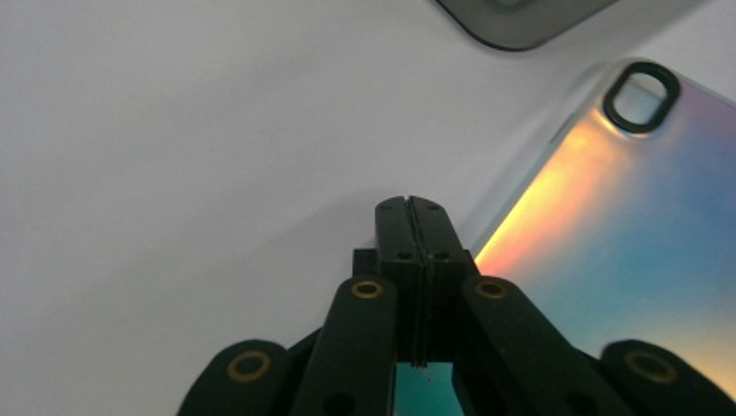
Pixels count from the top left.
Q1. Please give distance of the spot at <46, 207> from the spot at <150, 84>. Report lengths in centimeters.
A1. It's about 5.1 centimeters.

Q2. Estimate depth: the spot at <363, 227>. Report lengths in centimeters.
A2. Close to 11.7 centimeters.

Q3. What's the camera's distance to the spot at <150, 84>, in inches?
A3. 5.2 inches or so.

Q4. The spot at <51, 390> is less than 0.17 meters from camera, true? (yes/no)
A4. yes

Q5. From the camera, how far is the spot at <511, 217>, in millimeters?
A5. The spot at <511, 217> sits about 120 millimeters away.

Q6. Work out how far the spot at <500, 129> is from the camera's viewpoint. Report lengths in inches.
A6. The spot at <500, 129> sits about 5.2 inches away.

